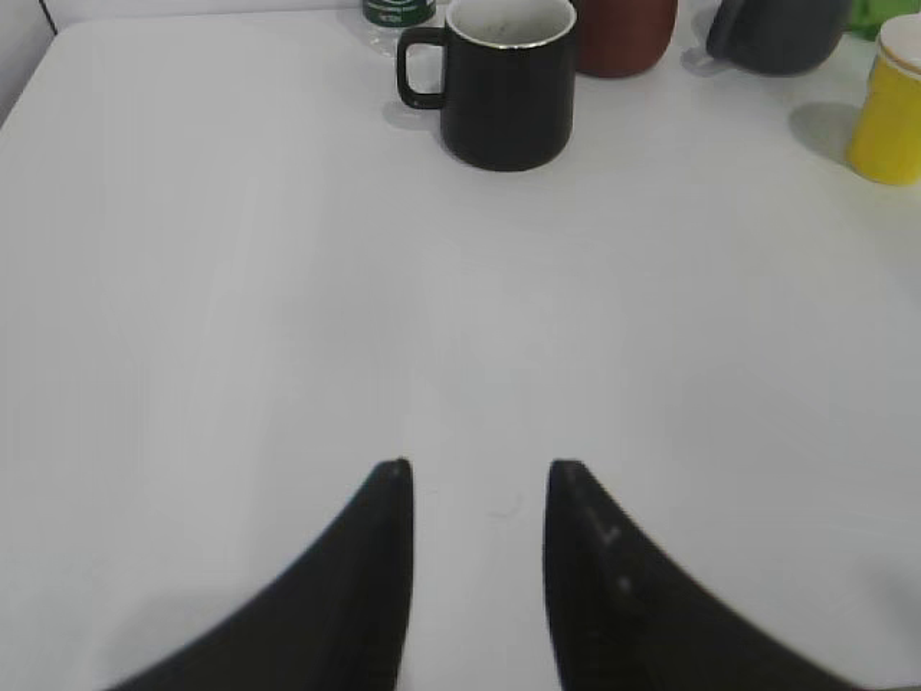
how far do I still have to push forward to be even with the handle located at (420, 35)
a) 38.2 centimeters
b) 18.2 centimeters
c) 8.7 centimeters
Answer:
a) 38.2 centimeters
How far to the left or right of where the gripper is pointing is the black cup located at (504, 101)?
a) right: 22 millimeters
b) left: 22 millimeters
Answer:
a) right: 22 millimeters
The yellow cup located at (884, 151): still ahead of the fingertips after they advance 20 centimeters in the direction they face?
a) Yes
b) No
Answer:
a) Yes
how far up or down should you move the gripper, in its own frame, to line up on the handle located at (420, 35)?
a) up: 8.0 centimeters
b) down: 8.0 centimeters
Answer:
a) up: 8.0 centimeters
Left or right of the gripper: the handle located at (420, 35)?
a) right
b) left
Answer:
b) left
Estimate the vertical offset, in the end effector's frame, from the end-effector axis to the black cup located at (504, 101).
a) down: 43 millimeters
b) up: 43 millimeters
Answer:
b) up: 43 millimeters
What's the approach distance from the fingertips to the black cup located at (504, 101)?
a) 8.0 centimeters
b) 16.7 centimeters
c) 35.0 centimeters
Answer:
c) 35.0 centimeters
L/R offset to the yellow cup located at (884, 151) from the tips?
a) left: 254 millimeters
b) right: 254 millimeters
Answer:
b) right: 254 millimeters
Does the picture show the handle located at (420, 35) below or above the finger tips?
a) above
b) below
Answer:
a) above
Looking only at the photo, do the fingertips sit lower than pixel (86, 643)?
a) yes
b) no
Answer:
b) no
